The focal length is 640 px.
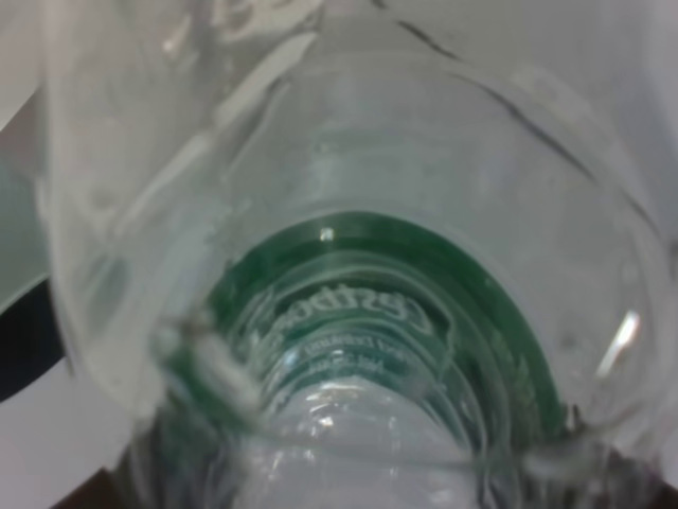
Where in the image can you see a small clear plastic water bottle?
(360, 265)

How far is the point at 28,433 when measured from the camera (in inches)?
12.83
